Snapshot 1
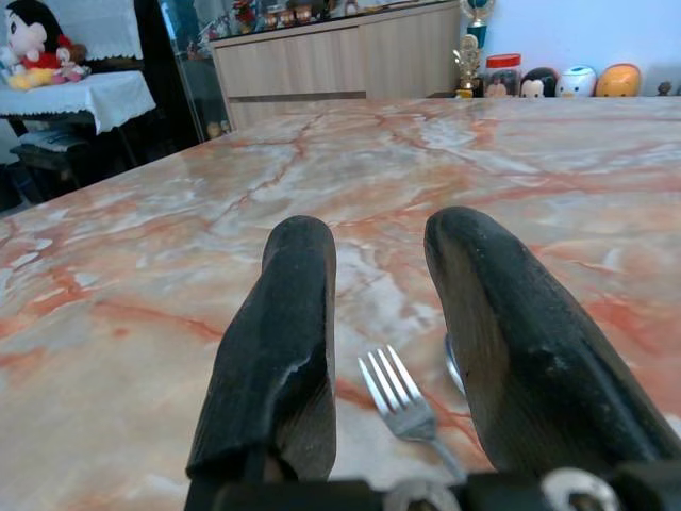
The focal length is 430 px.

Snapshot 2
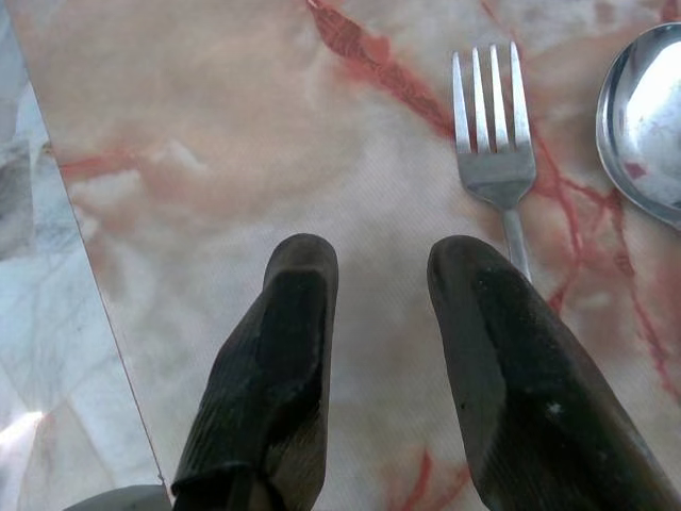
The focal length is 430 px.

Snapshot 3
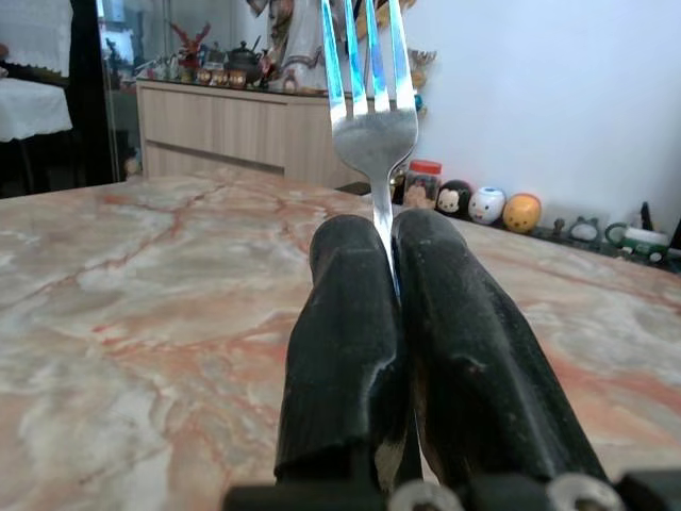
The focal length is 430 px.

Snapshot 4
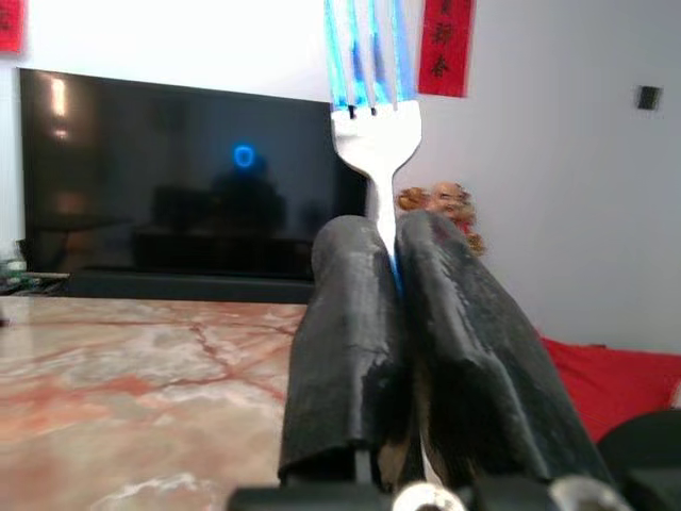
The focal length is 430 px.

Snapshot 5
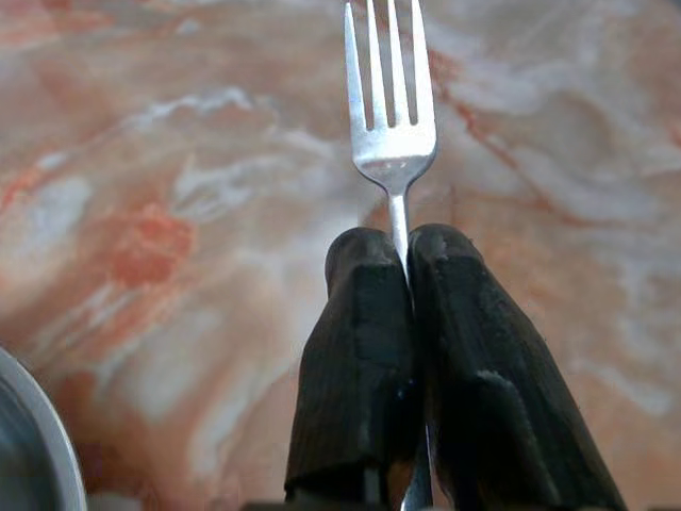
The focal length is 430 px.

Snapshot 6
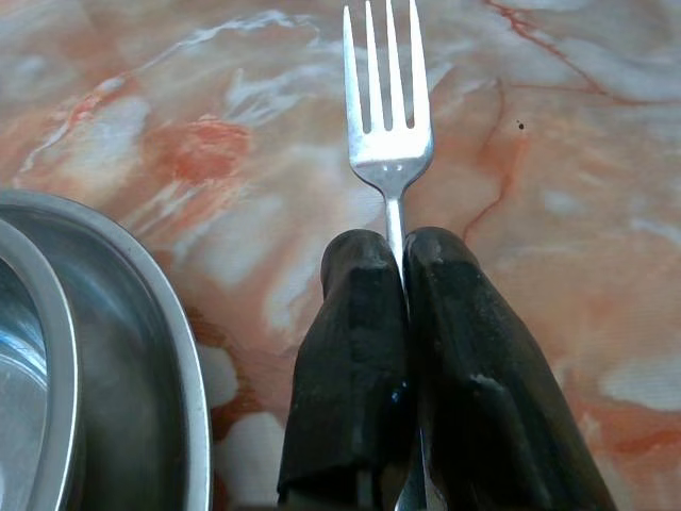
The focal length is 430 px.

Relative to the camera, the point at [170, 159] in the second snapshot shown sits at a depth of 7.0 inches.
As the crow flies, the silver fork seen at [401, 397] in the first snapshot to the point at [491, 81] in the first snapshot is 50.1 inches.
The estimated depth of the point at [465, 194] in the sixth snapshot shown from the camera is 6.4 inches.
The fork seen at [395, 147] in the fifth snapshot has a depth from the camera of 4.5 inches.
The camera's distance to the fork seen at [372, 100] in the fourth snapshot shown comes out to 4.4 inches.
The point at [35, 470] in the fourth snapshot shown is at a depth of 13.9 inches.
